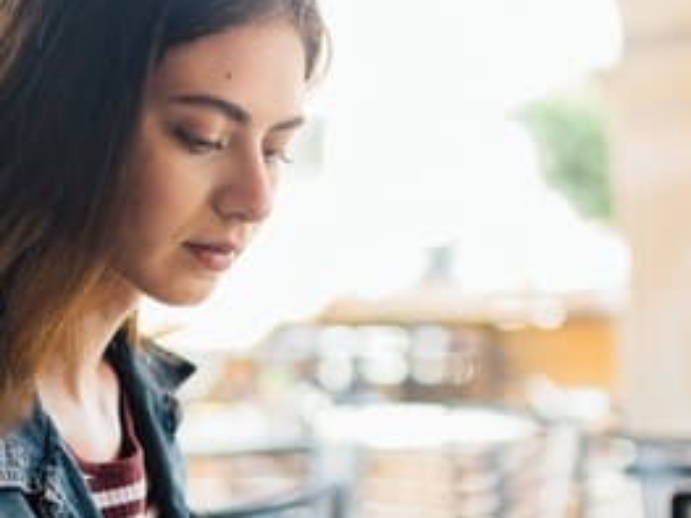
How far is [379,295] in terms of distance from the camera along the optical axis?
10188mm

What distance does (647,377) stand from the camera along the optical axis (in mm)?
4736

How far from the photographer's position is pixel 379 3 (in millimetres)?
10019

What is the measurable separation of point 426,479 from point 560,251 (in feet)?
26.4

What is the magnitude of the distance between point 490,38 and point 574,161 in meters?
5.92

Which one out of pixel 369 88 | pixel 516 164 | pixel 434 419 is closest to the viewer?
pixel 434 419

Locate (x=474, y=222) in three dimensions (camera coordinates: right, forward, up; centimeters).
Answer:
(100, 1391, 28)

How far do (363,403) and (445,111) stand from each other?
258 inches

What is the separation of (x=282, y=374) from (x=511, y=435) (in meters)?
3.40

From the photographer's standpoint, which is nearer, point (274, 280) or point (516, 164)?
point (274, 280)

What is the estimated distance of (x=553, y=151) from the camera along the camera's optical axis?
17.9 m

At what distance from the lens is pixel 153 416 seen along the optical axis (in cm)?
164

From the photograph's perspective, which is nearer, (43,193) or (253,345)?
(43,193)

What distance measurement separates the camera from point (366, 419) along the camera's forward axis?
6.29m

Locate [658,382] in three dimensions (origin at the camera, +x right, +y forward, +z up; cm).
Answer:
(83, 472, -33)

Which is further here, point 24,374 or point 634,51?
point 634,51

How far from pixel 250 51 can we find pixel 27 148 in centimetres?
19

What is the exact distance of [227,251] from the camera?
1386 mm

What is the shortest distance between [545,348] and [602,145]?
8.10m

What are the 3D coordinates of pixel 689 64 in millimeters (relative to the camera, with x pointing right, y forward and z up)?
(881, 4587, 497)

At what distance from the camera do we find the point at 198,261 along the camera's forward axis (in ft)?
4.52

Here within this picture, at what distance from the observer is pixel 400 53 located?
10655 millimetres

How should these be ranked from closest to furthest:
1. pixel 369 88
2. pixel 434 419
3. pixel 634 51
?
pixel 634 51 < pixel 434 419 < pixel 369 88
